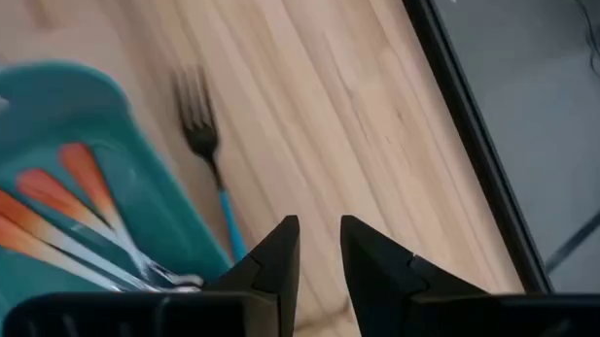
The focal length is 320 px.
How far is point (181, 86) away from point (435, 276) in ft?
0.759

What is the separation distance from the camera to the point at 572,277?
1707mm

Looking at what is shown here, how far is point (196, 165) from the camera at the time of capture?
0.793 ft

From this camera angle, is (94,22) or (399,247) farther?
(94,22)

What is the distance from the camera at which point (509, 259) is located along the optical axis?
1.177 feet

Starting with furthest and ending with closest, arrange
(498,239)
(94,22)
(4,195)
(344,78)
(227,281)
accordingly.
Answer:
(498,239) → (344,78) → (94,22) → (4,195) → (227,281)

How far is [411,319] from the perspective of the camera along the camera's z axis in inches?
2.41

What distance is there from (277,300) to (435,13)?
0.363m

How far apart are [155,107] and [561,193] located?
2.161 m

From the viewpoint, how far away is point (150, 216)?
0.726ft

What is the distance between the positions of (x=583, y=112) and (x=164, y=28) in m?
2.439

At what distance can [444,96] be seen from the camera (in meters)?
0.345

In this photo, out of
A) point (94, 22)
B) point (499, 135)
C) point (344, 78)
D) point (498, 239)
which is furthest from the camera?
point (499, 135)

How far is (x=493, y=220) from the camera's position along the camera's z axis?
1.168 feet

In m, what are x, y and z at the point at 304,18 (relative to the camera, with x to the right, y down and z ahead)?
(0.004, -0.137, 0.290)

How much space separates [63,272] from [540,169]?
2061mm

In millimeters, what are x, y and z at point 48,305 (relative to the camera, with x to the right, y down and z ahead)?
(-28, 15, 33)

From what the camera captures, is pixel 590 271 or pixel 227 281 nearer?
pixel 227 281

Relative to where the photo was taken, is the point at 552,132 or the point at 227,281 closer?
the point at 227,281

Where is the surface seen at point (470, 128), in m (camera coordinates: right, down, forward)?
(0.183, -0.043, 0.341)

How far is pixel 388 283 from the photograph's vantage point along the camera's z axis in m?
0.071

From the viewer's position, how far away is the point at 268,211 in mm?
259

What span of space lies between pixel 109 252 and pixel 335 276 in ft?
0.584
